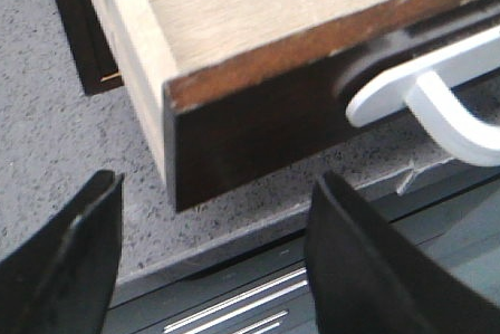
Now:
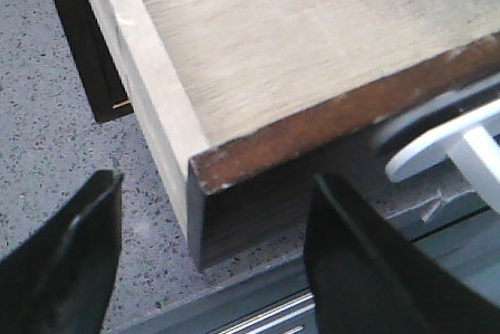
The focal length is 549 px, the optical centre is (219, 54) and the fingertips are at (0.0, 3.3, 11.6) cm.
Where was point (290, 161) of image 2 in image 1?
[255, 87]
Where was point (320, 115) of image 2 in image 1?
[282, 48]
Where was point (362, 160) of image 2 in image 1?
[326, 107]
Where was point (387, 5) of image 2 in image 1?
out of view
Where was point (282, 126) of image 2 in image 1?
[248, 57]
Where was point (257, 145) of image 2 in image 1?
[224, 72]
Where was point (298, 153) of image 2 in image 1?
[261, 79]
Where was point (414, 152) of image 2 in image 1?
[371, 92]
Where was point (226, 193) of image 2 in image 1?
[195, 114]
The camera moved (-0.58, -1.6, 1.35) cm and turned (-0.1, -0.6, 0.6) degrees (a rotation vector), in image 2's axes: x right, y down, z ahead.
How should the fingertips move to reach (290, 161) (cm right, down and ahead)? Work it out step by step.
In image 1: (255, 87)
Lens distortion: small
Corrected for the turn = (255, 87) rotated by (0.1, 0.6, -0.6) degrees = (261, 86)
Parallax in y = 86 − 161 = -75 px
Pixels from centre = 86 − 54 = 32 px
Depth = (focal length × move down − pixels from centre × move ahead) ÷ parallax = (549 × (-1.6) − 32 × 1.35) ÷ (-75) = (-878.4 − 43.2) ÷ (-75) = -921.6 ÷ (-75) = 12.3 cm
Right of the camera = (x − centre x) × depth ÷ focal length = (290 − 219) × 12.3 ÷ 549 = 1.6 cm
Down from the camera = (y − centre y) × depth ÷ focal length = (161 − 54) × 12.3 ÷ 549 = 2.4 cm
Offset = (right, down, depth) − fingertips = (1.6, 2.4, 12.3) − (0.0, 3.3, 11.6) = (1.6, -0.9, 0.7) cm
Between the fingers? maybe
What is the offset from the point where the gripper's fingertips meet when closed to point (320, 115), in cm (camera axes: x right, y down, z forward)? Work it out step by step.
In image 1: (282, 48)
Lens distortion: small
Corrected for the turn = (282, 48) rotated by (0.1, 0.6, -0.6) degrees = (288, 46)
Parallax in y = 46 − 115 = -69 px
Pixels from centre = 46 − 54 = -8 px
Depth = (focal length × move down − pixels from centre × move ahead) ÷ parallax = (549 × (-1.6) − (-8) × 1.35) ÷ (-69) = (-878.4 − (-10.8)) ÷ (-69) = -867.6 ÷ (-69) = 12.6 cm
Right of the camera = (x − centre x) × depth ÷ focal length = (320 − 219) × 12.6 ÷ 549 = 2.3 cm
Down from the camera = (y − centre y) × depth ÷ focal length = (115 − 54) × 12.6 ÷ 549 = 1.4 cm
Offset = (right, down, depth) − fingertips = (2.3, 1.4, 12.6) − (0.0, 3.3, 11.6) = (2.3, -1.9, 1.0) cm
Between the fingers? no
